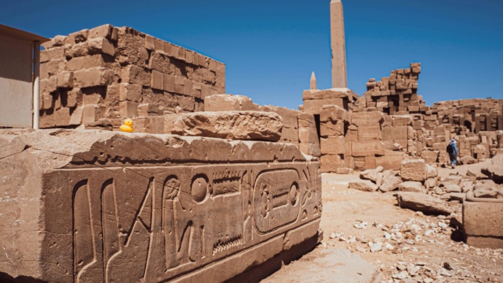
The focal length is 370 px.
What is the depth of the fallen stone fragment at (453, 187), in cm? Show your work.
Edge pixels: (445, 188), (461, 188)
True size ≈ 33.8 cm
Size in pixels = 461 - 445 = 16 px
Distance from the camera = focal length * true size / size in pixels = 370 * 33.8 / 16 = 781.6 cm
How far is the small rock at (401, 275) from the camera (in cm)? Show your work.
Edge pixels: (392, 277), (407, 272)
True size ≈ 17.8 cm
Size in pixels = sqrt((407 - 392)^2 + (277 - 272)^2) = 16 px
Distance from the camera = focal length * true size / size in pixels = 370 * 17.8 / 16 = 411.6 cm
